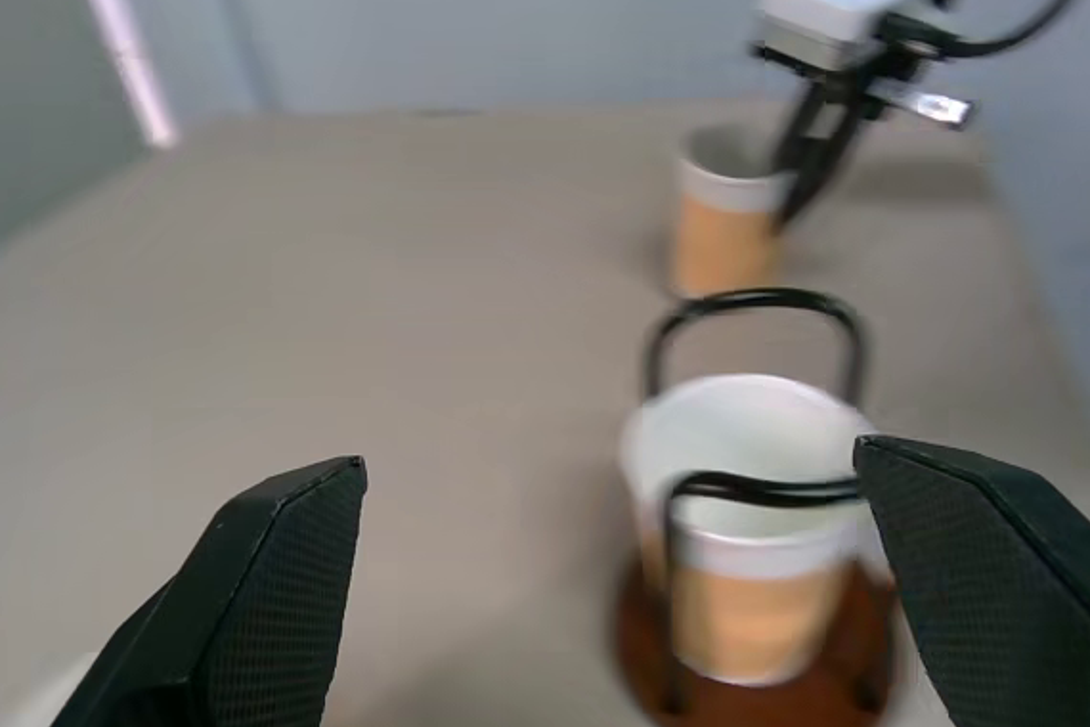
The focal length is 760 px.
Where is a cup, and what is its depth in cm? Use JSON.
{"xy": [725, 247], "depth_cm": 40.3}
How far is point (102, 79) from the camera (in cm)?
84.4
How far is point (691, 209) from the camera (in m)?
0.40
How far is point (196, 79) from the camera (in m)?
0.90
